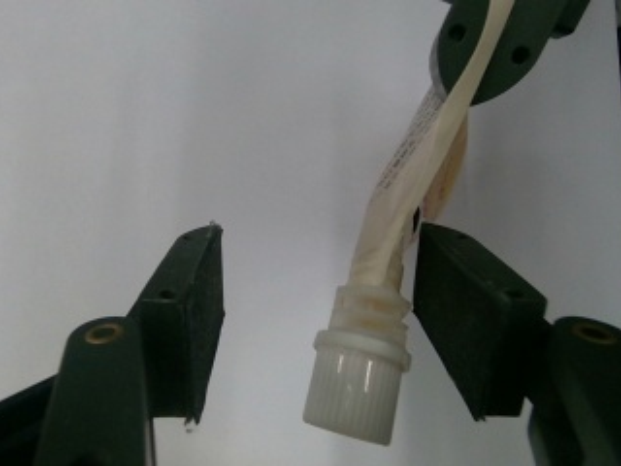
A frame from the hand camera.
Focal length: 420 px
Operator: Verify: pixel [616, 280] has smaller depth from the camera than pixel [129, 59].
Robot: yes
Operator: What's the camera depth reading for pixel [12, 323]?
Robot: 0.247 metres
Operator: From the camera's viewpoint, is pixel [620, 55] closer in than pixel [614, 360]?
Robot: no
